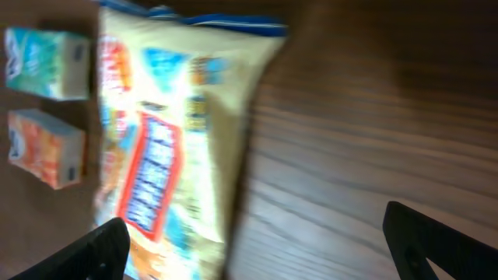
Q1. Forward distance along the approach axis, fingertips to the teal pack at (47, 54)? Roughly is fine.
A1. Around 13 centimeters

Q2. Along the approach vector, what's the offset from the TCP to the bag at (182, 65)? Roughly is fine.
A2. Around 7 centimeters

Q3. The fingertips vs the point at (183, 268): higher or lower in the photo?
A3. Higher

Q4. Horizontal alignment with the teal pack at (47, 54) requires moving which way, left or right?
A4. Left

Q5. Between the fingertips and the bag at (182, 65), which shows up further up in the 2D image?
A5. The bag at (182, 65)

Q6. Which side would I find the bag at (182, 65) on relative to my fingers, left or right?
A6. Left

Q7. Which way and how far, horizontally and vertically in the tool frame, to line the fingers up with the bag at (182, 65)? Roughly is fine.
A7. 3 centimeters to the left and 5 centimeters up

